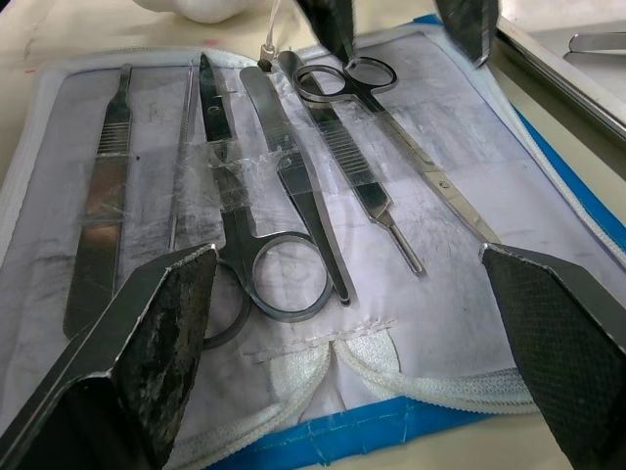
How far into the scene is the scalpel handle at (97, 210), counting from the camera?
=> 11.7 centimetres
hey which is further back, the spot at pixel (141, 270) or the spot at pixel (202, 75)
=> The spot at pixel (202, 75)
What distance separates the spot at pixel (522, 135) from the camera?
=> 13.3 centimetres
